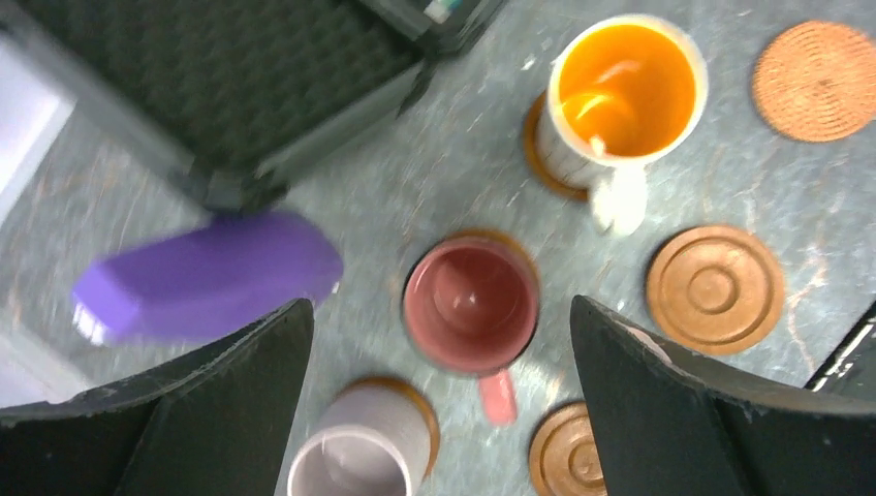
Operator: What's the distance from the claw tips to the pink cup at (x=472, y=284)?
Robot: approximately 24.3 cm
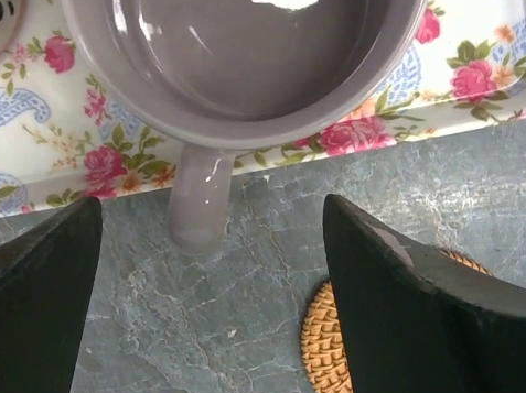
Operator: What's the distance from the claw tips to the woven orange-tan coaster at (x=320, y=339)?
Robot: approximately 11.2 cm
